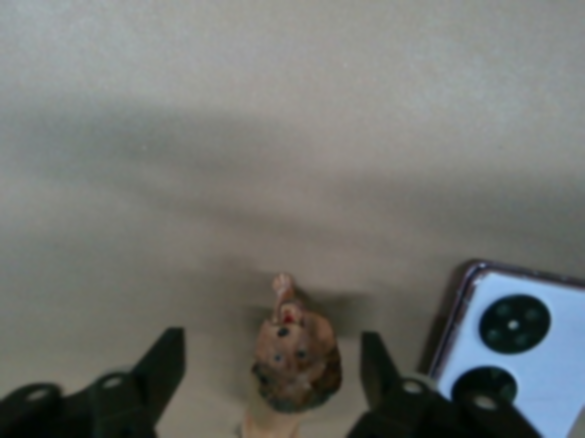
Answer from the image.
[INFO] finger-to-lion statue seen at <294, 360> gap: 5.7 centimeters
